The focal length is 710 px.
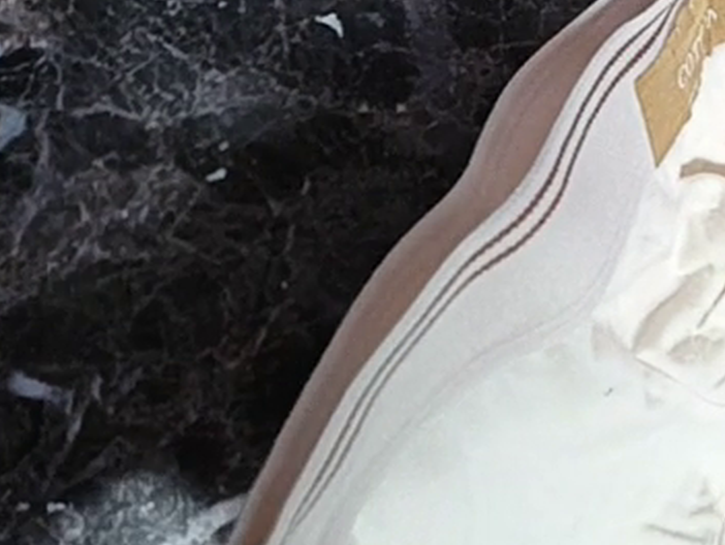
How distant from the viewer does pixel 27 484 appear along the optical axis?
0.10 m

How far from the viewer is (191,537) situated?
12.1 centimetres

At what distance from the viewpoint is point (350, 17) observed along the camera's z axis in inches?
4.90

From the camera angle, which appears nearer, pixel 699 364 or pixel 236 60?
pixel 236 60

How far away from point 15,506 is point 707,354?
0.648 ft

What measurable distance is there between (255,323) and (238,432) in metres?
0.02

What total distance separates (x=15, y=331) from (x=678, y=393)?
0.19 meters

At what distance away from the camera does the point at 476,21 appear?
142 millimetres

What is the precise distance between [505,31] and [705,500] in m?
0.19

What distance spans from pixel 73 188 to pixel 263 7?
1.77 inches

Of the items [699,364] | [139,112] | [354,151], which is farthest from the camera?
[699,364]

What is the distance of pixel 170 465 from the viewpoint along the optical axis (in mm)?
117

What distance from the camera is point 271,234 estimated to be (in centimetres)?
12.2

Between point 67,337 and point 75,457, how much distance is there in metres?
0.02

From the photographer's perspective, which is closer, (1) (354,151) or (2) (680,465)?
(1) (354,151)

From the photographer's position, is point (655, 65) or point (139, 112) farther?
point (655, 65)

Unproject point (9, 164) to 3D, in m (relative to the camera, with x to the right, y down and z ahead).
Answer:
(-0.052, -0.016, 0.095)

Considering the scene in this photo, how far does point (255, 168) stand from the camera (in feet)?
0.39

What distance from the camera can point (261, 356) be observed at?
12.4cm

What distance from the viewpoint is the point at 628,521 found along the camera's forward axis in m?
0.22

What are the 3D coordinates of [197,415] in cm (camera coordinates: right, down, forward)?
(-2.8, 2.5, 11.9)

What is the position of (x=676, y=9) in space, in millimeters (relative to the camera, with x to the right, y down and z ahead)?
(68, -54, 134)

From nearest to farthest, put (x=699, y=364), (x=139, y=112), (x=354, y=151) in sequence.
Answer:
(x=139, y=112) < (x=354, y=151) < (x=699, y=364)
